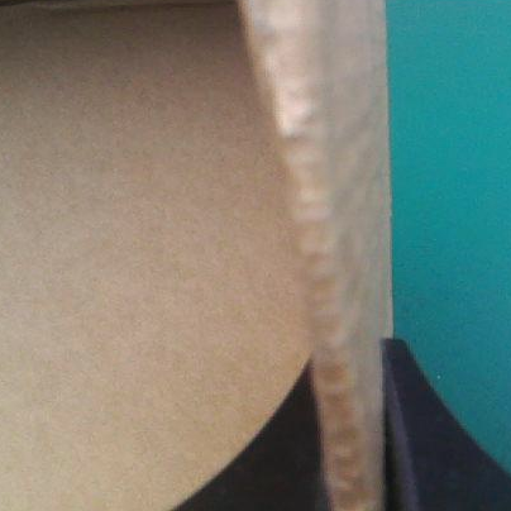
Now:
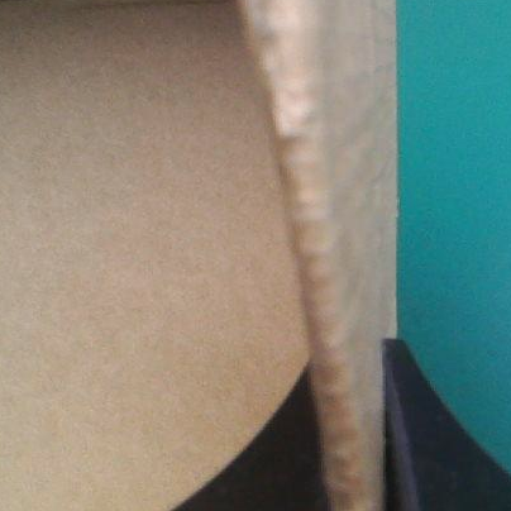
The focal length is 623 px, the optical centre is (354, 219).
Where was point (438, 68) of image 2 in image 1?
[424, 127]
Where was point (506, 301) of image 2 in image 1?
[480, 280]
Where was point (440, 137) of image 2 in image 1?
[429, 173]
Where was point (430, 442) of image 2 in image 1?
on the gripper
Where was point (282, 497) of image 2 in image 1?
on the gripper
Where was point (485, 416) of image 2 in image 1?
[470, 360]
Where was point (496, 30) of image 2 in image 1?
[462, 98]
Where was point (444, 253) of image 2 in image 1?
[436, 253]
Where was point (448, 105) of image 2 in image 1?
[433, 151]
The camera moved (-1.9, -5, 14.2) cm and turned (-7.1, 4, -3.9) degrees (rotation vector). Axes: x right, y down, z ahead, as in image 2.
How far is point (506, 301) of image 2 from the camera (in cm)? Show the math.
Match in image 1: (480, 280)
Lens distortion: small
With the camera's turn undone = (480, 280) rotated by (7.1, -4, 3.9) degrees = (433, 209)
Shift in y = 209 - 301 = -92 px
Pixels from centre = 209 - 219 = -10 px
Depth = (focal length * move down - pixels from centre * move ahead) / shift = (623 * (-5) - (-10) * 14.2) / (-92) = (-3115 - (-142)) / (-92) = -2973 / (-92) = 32.3 cm
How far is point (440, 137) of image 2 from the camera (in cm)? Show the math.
Match in image 1: (429, 173)
Lens distortion: small
With the camera's turn undone = (429, 173) rotated by (7.1, -4, 3.9) degrees = (392, 99)
Shift in x = 392 - 440 = -48 px
Pixels from centre = 392 - 354 = 38 px
Depth = (focal length * move right - pixels from centre * move ahead) / shift = (623 * (-1.9) - 38 * 14.2) / (-48) = (-1183.7 - 539.6) / (-48) = -1723.3 / (-48) = 35.9 cm
